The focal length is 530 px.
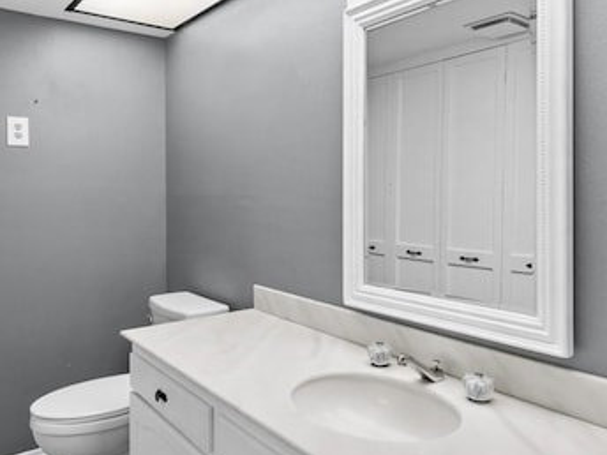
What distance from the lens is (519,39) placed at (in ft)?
4.07

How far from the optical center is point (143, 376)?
1.80m

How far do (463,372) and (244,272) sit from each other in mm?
1113

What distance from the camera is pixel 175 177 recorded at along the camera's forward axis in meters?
2.83

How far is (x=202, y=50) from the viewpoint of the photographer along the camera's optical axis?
8.33 feet

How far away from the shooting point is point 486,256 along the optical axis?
136 centimetres

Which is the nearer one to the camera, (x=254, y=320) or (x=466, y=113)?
(x=466, y=113)

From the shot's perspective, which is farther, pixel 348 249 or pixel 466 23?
pixel 348 249

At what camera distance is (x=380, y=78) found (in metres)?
1.60

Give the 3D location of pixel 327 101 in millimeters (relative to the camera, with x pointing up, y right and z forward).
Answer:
(442, 80, 1813)

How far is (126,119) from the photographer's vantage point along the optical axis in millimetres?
2791

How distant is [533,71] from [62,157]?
224cm

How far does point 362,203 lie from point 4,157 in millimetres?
1818

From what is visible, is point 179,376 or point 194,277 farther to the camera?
point 194,277

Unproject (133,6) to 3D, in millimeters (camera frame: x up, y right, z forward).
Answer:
(1040, -801, 2375)

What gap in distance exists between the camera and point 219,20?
2376mm

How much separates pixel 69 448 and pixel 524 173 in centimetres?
190

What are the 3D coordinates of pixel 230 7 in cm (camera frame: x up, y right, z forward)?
(99, -33, 229)

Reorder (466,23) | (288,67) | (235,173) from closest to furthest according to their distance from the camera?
(466,23), (288,67), (235,173)

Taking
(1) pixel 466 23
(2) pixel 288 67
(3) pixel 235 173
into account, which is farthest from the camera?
(3) pixel 235 173

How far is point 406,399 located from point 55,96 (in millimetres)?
2217

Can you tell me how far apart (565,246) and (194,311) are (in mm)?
1605

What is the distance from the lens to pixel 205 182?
2.56 meters
